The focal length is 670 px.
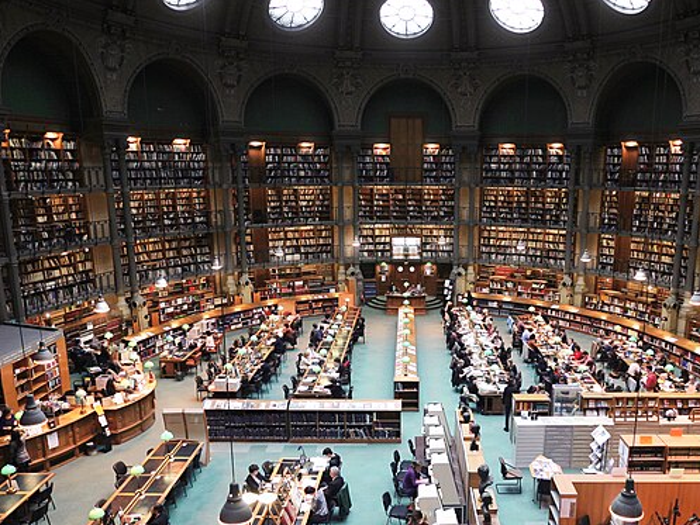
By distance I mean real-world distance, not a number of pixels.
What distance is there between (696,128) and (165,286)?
59.9ft

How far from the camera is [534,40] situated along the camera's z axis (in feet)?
82.8

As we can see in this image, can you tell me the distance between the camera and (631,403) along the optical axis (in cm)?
1447

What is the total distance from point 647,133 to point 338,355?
13.8 meters

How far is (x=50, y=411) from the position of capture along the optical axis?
1464 centimetres

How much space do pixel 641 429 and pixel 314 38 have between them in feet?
63.0

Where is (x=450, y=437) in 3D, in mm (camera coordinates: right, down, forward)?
(2152, 3745, 13922)

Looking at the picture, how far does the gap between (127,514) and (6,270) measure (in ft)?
35.1

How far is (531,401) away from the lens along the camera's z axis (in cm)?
1493

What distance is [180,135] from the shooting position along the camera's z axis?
1019 inches

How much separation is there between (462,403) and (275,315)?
10335 millimetres

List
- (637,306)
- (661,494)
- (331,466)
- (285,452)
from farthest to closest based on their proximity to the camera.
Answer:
(637,306)
(285,452)
(331,466)
(661,494)

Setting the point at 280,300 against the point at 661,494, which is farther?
the point at 280,300

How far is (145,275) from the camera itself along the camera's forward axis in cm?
2408

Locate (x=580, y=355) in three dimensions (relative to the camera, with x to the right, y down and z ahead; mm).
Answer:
(6367, 2566, 17791)

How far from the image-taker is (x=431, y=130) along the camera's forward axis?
28.3 meters

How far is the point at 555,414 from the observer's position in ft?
48.0

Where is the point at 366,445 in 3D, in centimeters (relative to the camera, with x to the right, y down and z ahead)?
(40, 409, 1464)

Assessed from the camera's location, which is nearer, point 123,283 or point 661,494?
point 661,494

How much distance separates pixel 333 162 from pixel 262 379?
12.7 metres

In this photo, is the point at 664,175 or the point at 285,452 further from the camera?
the point at 664,175

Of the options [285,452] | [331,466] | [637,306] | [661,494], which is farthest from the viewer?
[637,306]

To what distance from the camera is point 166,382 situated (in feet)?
63.8
